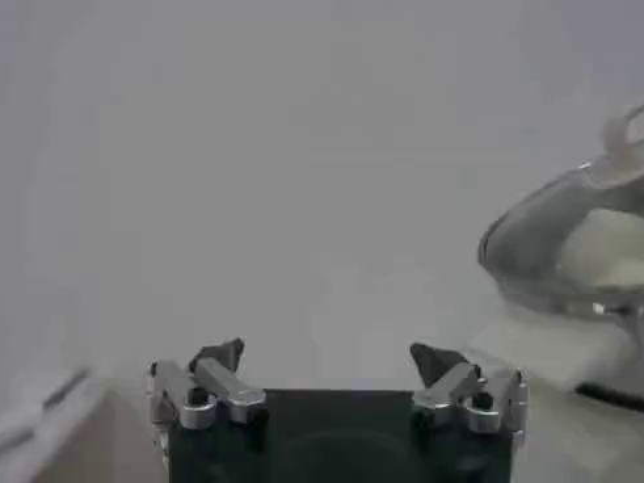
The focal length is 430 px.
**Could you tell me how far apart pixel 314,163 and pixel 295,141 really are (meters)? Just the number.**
0.03

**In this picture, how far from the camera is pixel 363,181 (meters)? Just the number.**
0.52

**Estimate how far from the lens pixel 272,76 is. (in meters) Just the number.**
0.50

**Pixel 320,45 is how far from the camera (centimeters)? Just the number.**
50

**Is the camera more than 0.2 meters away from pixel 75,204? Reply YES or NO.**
YES

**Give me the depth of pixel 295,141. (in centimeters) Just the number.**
51

